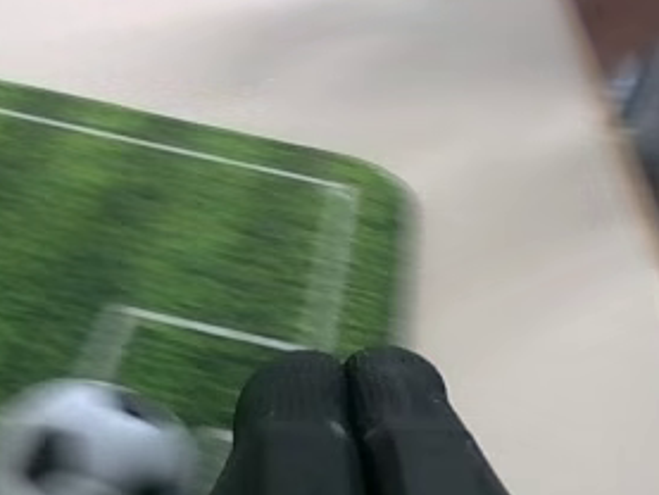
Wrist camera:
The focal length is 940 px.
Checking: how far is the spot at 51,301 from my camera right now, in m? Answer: approximately 0.140 m
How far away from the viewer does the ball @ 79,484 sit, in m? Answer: approximately 0.094 m
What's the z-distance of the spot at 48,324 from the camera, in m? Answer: approximately 0.135 m
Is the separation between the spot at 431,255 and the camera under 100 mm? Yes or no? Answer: no
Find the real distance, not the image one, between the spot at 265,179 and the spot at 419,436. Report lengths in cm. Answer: approximately 10.7 cm
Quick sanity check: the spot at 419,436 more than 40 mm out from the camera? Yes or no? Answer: yes
